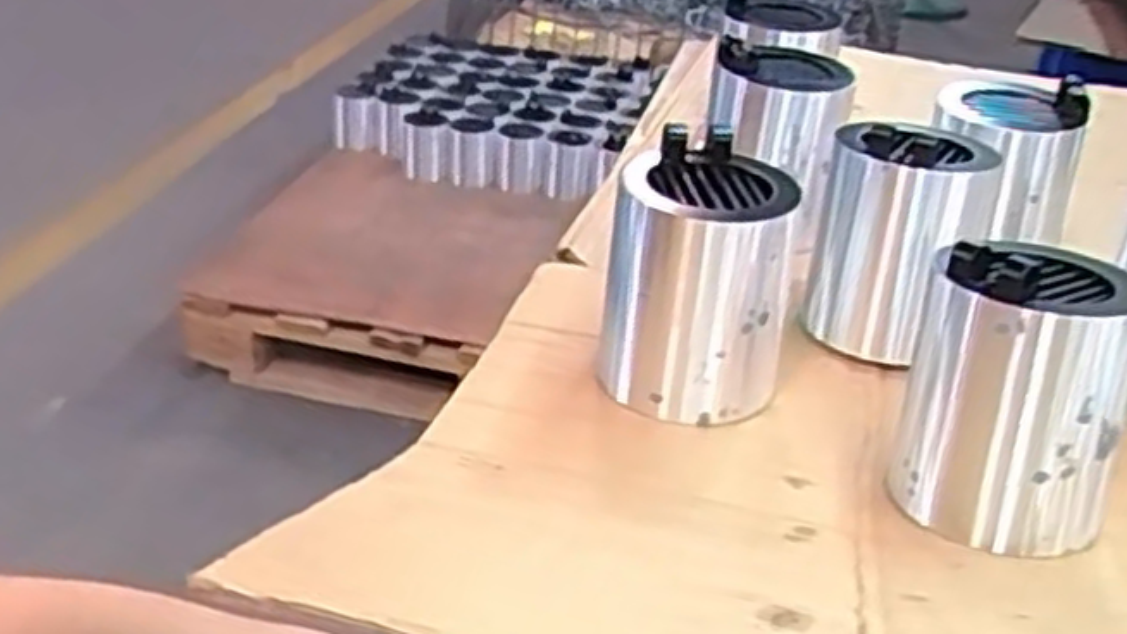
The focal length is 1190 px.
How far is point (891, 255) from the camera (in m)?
0.61
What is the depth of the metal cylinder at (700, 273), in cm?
59.1
